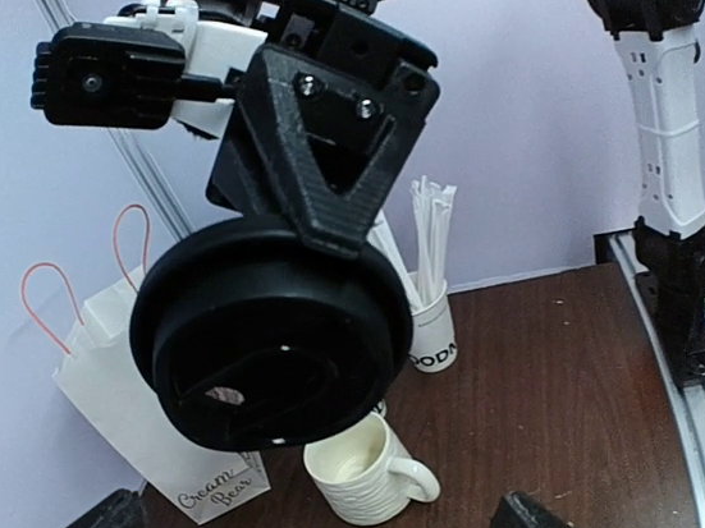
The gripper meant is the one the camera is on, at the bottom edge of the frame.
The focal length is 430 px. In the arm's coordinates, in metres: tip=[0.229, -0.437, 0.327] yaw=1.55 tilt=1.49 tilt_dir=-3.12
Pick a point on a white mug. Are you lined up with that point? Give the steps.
White mug: at (374, 477)
Where the gripper would land if lowered vertically: below the image
Offset right in the image ≈ -0.057 m
Offset up in the image ≈ 0.186 m
Image right, in the arm's axes = (cos(yaw), sin(yaw)) = (cos(1.55), sin(1.55)) = (0.021, 1.000)
Image up, in the arm's axes = (-sin(yaw), cos(yaw)) = (-1.000, 0.021)
Move = offset right × image right + offset up × image up = -0.057 × (0.021, 1.000) + 0.186 × (-1.000, 0.021) = (-0.187, -0.053) m
Goal = tip + move = (0.229, -0.437) + (-0.187, -0.053) = (0.042, -0.490) m
Distance to move = √((-0.187)² + (-0.053)²) = 0.194 m
Lined up (within 0.02 m)? 0.194 ≥ 0.02, so no
